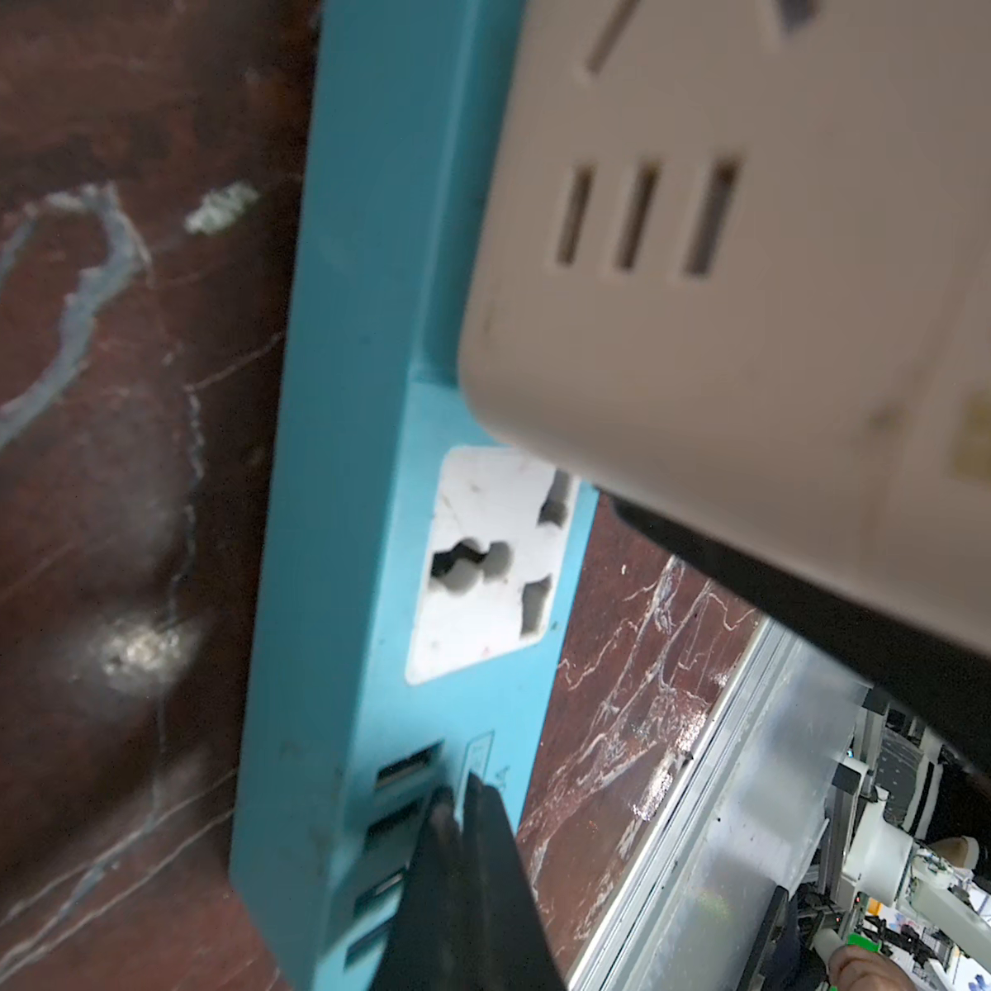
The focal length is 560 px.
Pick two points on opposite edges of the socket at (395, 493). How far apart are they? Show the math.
Real span ≈ 5.4 cm
Opposite edges: (272, 480), (594, 515)
Span in pixels = sqrt((594 - 272)^2 + (515 - 480)^2) = 324 px
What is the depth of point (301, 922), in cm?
8.9
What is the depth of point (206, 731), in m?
0.098
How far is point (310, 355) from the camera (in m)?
0.079
